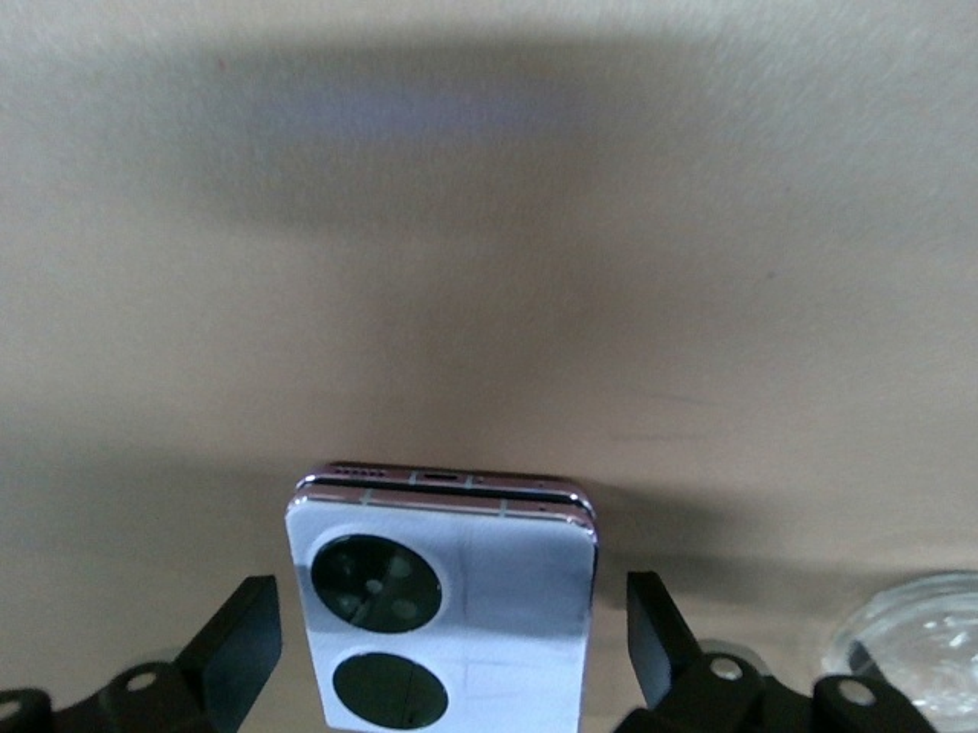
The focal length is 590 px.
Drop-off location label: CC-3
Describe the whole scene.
The view looks onto a plain beige surface with soft shadows across it. Near the bottom, a pale folding phone with two dark round shapes on its face lies between a pair of black gripper fingers. A clear, shiny round object is partly visible at the lower right.
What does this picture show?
A folded, light-coloured phone sits between two black gripper fingers above a plain beige surface, with a clear glass-like object at the right edge.
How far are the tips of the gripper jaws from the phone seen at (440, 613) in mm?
The gap is 15mm.
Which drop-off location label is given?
CC-3
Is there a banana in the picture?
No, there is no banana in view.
